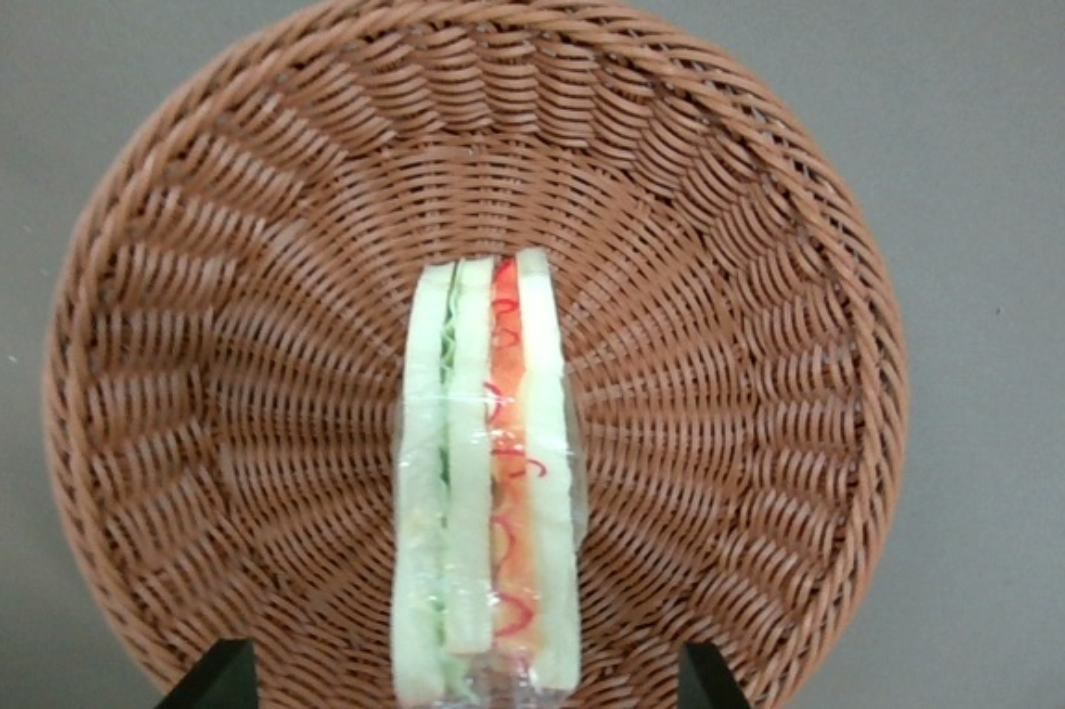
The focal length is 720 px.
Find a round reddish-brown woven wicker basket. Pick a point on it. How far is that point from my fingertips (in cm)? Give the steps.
Where the fingertips would meet: pixel (473, 654), depth ≈ 16.3 cm
Round reddish-brown woven wicker basket: pixel (206, 303), depth ≈ 27.4 cm
Ahead = object depth − fingertip depth = 27.4 − 16.3 = 11.1 cm
Right of the fingertips ≈ -11.0 cm
Down from the fingertips ≈ -9.8 cm
Total distance = √(ahead² + right² + down²) = √(11.1² + (-11.0)² + (-9.8)²) = 18.4 cm
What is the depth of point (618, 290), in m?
0.27
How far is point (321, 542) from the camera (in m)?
0.29
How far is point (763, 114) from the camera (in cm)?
22.7
